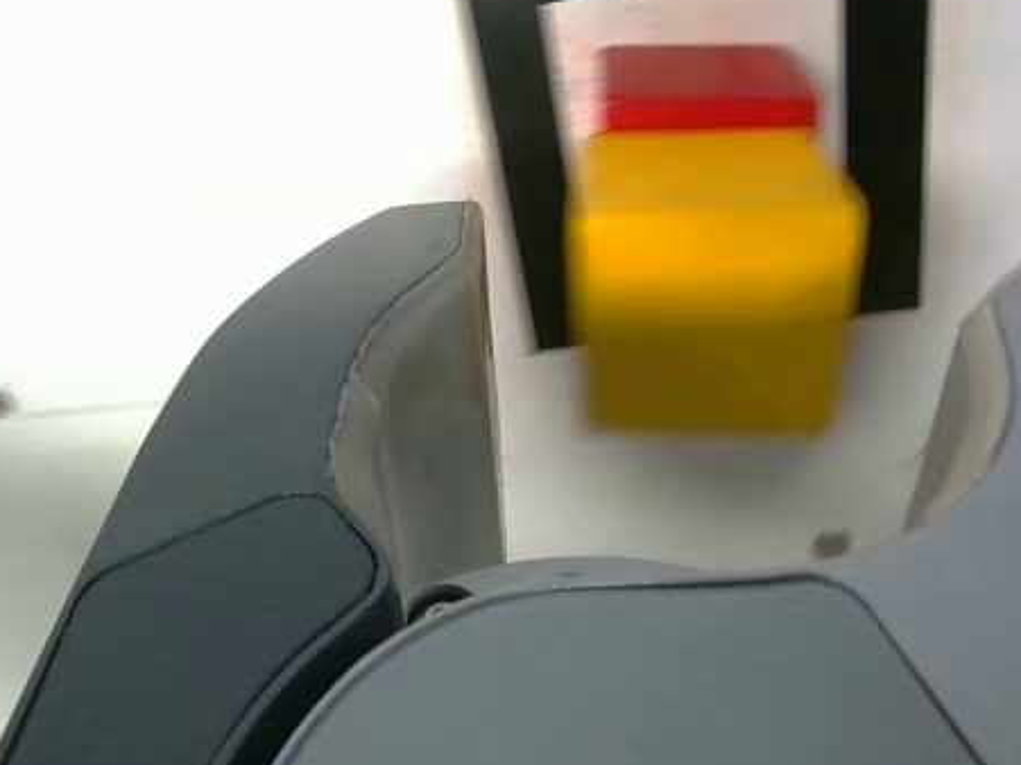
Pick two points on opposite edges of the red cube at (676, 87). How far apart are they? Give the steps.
Physical size ≈ 4.0 cm
Edge pixels: (602, 89), (813, 85)
Size in the image = √((813 - 602)² + (89 - 85)²) = 211 px
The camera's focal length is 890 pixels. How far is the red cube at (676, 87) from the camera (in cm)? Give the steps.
Distance from the camera = focal length · physical size / size in the image = 890 · 4.0 / 211 = 16.9 cm
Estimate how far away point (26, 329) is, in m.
0.251
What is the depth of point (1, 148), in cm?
22.5
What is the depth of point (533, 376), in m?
0.239
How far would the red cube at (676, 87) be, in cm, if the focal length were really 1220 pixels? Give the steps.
Distance from the camera = focal length · physical size / size in the image = 1220 · 4.0 / 211 = 23.1 cm
